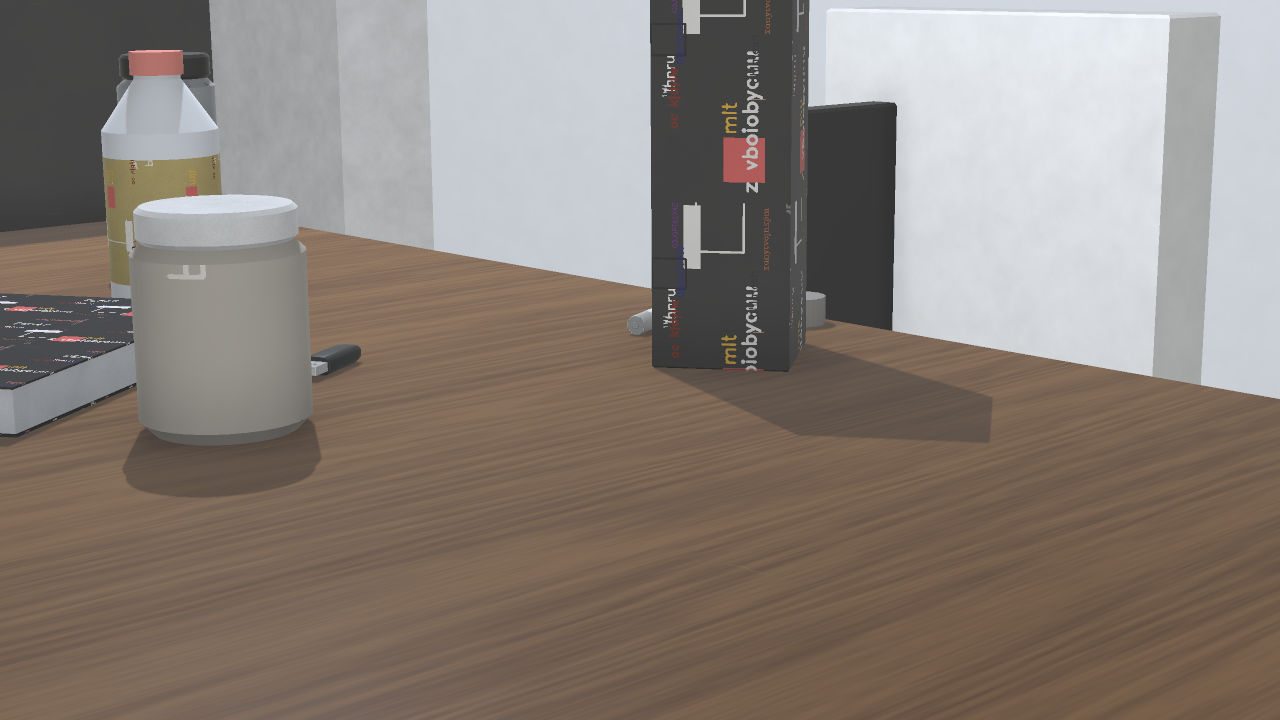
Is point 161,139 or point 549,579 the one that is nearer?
point 549,579

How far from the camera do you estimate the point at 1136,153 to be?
2.25m

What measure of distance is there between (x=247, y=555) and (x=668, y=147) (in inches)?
13.58

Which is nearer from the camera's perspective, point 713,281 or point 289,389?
point 289,389

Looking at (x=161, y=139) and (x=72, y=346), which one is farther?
(x=161, y=139)

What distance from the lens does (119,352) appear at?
2.907 ft

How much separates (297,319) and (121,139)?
12.93 inches

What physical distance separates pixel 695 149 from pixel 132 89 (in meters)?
0.36

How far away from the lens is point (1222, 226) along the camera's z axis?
4.14 m

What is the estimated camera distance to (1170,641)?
1.825 ft

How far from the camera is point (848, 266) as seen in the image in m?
2.49

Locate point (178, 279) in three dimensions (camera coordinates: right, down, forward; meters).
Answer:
(-0.186, -0.032, 0.769)

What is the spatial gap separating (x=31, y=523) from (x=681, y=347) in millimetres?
347

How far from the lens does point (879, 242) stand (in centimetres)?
252.7

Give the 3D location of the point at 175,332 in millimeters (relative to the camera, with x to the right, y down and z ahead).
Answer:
(-188, -11, 774)

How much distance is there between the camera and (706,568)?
2.053 ft

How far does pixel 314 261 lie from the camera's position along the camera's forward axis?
1.26 meters
